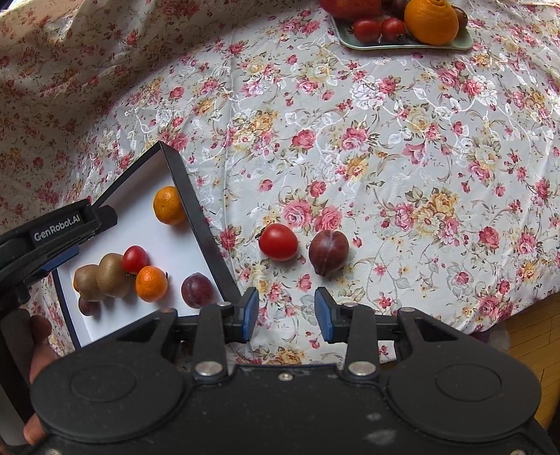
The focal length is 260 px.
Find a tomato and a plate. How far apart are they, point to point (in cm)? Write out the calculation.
Tomato: pixel (277, 240), depth: about 22.9 cm
Plate: pixel (463, 41), depth: about 20.5 cm
Offset in the image plane: about 33.8 cm
Depth offset = 22.9 - 20.5 = 2.4 cm
Distance = sqrt(offset in the image plane^2 + depth offset^2) = sqrt(33.8^2 + 2.4^2) = 33.9 cm
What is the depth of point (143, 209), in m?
0.295
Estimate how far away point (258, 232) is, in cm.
25.6
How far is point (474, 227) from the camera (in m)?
0.207
